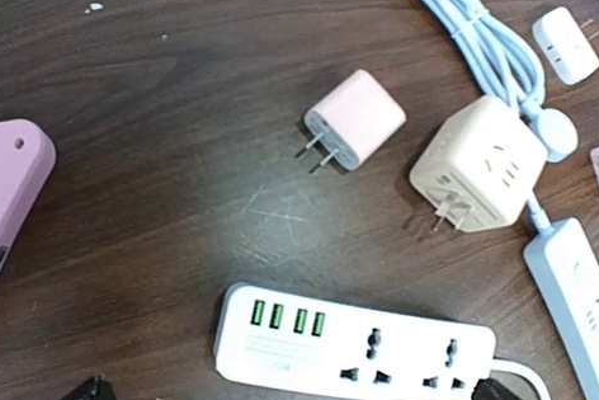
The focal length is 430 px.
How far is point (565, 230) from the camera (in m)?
0.25
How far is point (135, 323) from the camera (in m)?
0.22
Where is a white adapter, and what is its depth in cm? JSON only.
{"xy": [358, 116], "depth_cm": 23.6}
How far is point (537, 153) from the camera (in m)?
0.22
